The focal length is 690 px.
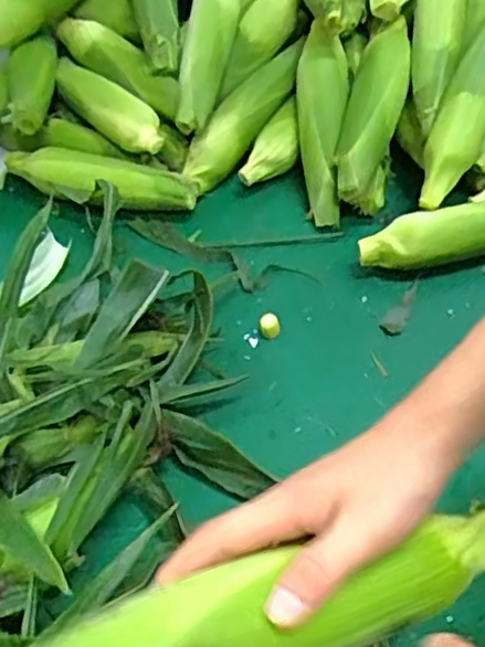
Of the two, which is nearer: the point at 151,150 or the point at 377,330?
the point at 377,330

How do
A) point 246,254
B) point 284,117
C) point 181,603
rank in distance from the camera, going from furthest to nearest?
1. point 284,117
2. point 246,254
3. point 181,603

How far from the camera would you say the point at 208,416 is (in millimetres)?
607

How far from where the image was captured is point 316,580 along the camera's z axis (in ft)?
0.939

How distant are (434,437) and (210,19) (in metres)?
0.646

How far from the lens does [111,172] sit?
0.790 meters

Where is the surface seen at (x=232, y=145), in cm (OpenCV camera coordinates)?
(-1.1, -20.5, 80.6)

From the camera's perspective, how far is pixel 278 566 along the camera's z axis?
11.96 inches

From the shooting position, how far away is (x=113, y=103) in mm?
811

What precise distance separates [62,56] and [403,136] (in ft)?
1.369

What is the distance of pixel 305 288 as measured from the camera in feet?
2.327

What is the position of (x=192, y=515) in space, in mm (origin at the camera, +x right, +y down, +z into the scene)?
(-41, 159, 568)

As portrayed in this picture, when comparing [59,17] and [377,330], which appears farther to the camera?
[59,17]

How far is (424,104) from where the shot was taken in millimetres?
738

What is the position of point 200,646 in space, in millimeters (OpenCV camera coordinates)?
(-17, 129, 272)

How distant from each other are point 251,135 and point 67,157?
211mm

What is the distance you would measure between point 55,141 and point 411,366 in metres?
0.482

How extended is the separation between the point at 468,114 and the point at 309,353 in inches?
11.47

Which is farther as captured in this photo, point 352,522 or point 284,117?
point 284,117

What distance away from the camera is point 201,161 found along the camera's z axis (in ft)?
2.606

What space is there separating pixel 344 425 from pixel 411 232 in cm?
21.2

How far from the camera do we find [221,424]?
0.600 meters

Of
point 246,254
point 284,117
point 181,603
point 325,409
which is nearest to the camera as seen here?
point 181,603
